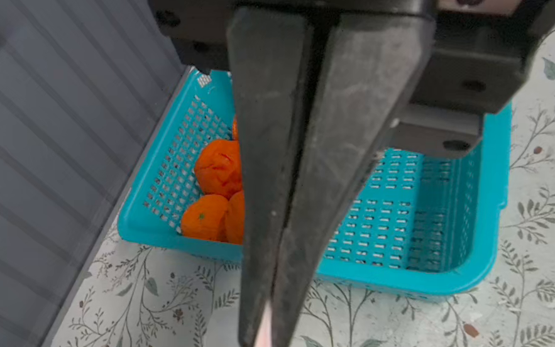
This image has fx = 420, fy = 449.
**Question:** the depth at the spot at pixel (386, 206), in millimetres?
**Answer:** ~458 mm.

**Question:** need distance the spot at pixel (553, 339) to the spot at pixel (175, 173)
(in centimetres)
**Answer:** ~37.2 cm.

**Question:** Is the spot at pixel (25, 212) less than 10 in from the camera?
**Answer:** Nope.

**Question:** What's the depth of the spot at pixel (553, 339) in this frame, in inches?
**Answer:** ~13.9 in.

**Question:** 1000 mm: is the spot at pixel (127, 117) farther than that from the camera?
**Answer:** Nope.

